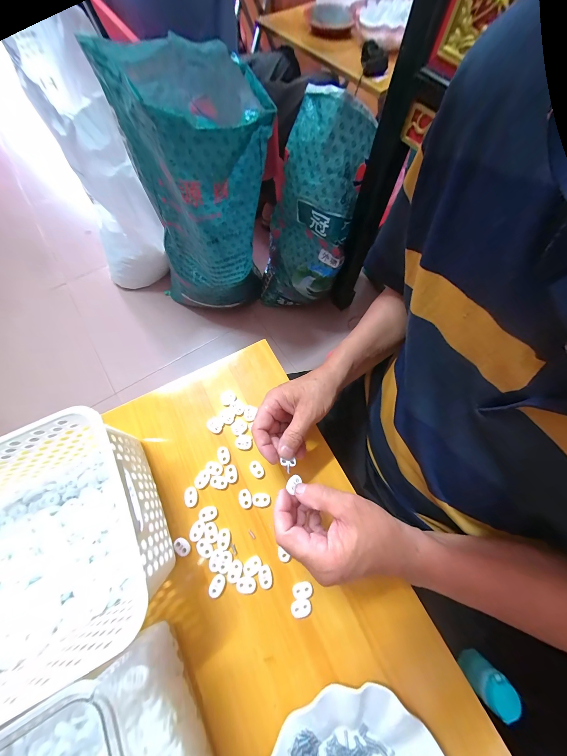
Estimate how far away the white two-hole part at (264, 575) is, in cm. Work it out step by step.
Endpoints: (263, 564), (266, 590)
Physical span ≈ 3.1 cm
Span in the image = √((266 − 263)² + (590 − 564)²) = 26 px
Focal length ≈ 240 px
Depth = focal length × physical span / span in the image = 240 × 3.1 / 26 = 28.6 cm
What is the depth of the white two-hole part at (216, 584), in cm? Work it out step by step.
Endpoints: (222, 574), (211, 598)
Physical span ≈ 3.1 cm
Span in the image = √((222 − 211)² + (598 − 574)²) = 26 px
Depth = focal length × physical span / span in the image = 240 × 3.1 / 26 = 28.6 cm
